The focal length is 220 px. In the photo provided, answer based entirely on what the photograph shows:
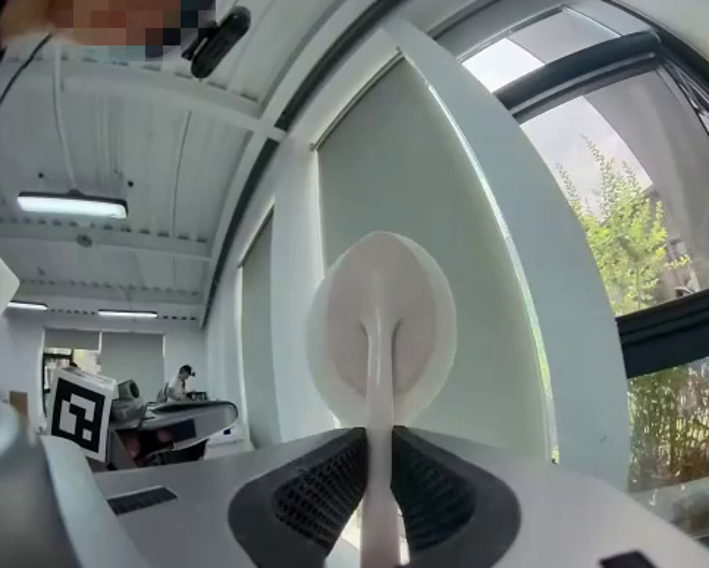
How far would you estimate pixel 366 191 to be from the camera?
43.06 inches

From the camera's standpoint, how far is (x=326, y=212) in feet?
4.494

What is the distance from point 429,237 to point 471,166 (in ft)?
0.945

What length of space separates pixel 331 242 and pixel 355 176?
39.3cm

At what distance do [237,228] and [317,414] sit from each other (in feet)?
9.324

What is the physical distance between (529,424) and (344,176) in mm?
1432

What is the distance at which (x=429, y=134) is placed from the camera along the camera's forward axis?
827mm

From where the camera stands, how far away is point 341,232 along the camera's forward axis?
1203 millimetres

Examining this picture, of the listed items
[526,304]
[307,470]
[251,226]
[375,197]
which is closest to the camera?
[307,470]

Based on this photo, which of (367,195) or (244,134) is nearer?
(367,195)

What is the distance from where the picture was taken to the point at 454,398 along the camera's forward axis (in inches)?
22.56

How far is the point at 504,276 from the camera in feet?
1.752

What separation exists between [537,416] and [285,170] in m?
1.961

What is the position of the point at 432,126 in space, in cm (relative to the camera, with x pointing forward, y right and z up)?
(81.8, 31.1, 67.8)

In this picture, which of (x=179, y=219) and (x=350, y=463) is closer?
(x=350, y=463)

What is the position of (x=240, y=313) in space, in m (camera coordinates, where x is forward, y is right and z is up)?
(2.897, -1.591, -0.376)

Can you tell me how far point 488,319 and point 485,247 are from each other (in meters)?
0.215

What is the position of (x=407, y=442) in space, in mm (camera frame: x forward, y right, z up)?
(77, 21, -67)

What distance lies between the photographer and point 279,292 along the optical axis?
1303 millimetres

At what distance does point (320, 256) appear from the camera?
1.334m

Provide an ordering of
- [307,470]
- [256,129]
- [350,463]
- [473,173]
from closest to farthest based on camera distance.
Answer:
[307,470]
[350,463]
[473,173]
[256,129]

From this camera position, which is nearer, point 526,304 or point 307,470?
point 307,470

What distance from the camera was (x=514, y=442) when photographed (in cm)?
40.5
